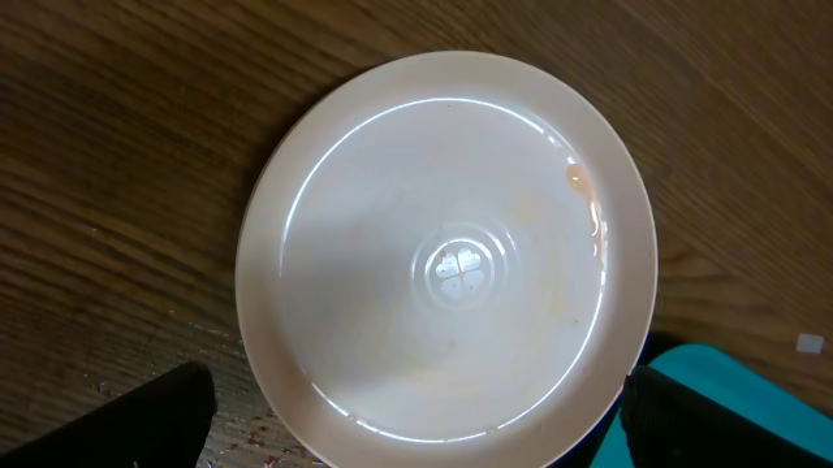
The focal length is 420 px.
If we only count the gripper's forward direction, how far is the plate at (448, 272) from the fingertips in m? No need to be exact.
0.10 meters or so.
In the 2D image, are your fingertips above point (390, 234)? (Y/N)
N.
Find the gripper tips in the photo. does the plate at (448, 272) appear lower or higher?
The plate at (448, 272) is higher in the photo.
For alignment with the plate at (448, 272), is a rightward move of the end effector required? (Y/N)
Y
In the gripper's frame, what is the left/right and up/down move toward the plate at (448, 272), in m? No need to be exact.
Move 0.01 meters right and 0.03 meters down.
